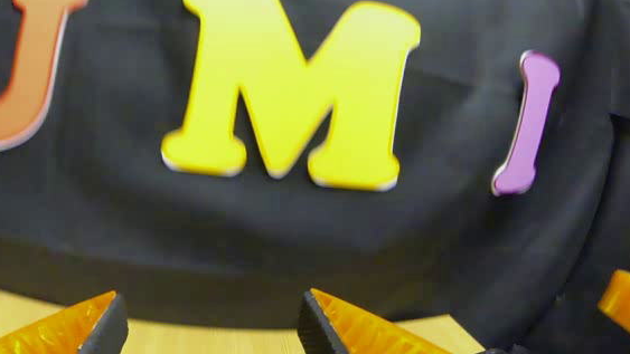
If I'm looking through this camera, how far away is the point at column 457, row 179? roughly 24.5 inches
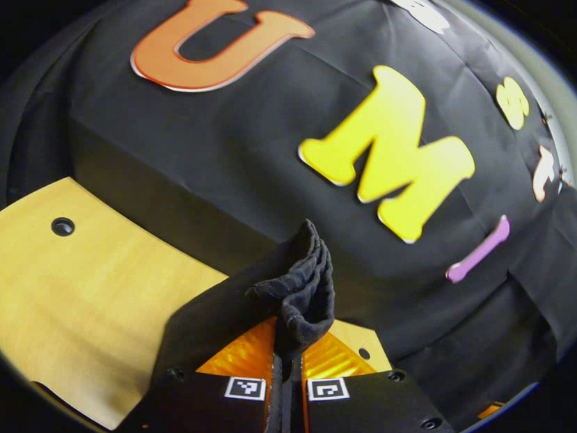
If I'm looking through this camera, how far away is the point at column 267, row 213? roughly 15.9 inches
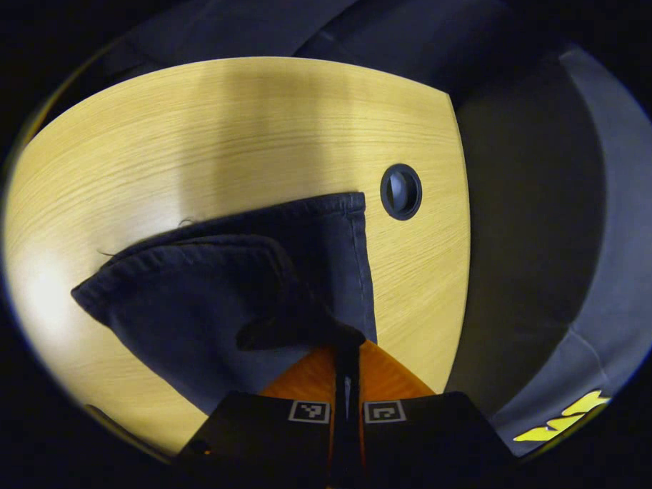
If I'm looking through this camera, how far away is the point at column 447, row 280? roughly 12.1 inches
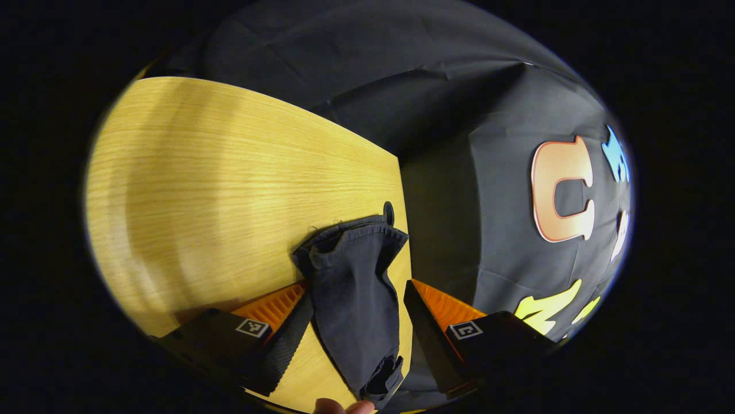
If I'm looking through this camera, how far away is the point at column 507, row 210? roughly 12.1 inches
